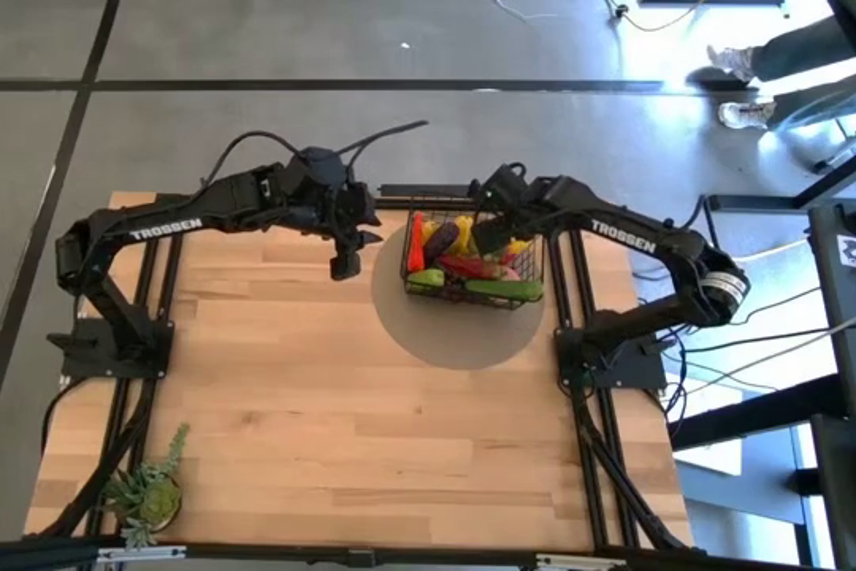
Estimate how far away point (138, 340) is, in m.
0.914
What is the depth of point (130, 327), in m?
0.890
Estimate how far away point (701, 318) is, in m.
0.688
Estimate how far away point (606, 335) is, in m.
0.895
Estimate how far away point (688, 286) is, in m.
0.673
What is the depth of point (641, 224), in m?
0.703
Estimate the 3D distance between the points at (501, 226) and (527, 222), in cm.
13.3
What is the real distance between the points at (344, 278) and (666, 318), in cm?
49.5
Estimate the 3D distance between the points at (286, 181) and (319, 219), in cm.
8.7
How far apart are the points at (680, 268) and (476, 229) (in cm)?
35.2
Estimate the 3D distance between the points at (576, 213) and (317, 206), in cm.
38.0
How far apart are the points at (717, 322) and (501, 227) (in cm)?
38.4
